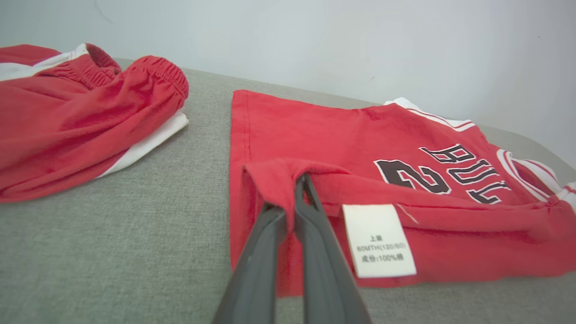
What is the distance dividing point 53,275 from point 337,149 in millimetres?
216

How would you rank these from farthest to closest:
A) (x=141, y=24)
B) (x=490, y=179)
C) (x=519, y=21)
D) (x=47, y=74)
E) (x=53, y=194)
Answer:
1. (x=519, y=21)
2. (x=141, y=24)
3. (x=490, y=179)
4. (x=47, y=74)
5. (x=53, y=194)

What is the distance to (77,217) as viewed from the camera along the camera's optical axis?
0.125 meters

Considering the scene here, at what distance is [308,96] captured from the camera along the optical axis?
12.85 inches

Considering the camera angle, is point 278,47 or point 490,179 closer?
point 490,179

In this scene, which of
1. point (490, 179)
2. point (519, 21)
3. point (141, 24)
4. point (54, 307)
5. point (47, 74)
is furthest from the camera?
point (519, 21)

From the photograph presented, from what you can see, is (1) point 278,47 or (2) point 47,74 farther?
(1) point 278,47

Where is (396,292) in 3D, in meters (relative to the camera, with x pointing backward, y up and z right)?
(-0.137, -0.088, 0.071)

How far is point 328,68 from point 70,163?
47.0 centimetres

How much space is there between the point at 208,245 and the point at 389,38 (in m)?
0.523

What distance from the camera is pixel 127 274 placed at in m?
0.112

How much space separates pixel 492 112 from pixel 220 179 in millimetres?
811

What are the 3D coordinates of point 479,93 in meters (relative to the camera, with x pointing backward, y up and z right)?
(-0.573, 0.167, 0.523)

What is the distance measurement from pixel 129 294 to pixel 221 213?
0.062m

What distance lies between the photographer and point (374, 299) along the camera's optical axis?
0.428 ft

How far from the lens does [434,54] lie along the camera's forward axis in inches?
19.42

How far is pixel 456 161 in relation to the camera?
0.822 ft

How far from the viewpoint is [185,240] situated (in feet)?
0.426

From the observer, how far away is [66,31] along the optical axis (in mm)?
385

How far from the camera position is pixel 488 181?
0.229m

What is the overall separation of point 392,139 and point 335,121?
0.070 meters

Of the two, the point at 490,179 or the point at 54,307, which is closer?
the point at 54,307

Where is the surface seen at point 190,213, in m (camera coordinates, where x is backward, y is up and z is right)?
(-0.142, -0.038, -0.062)
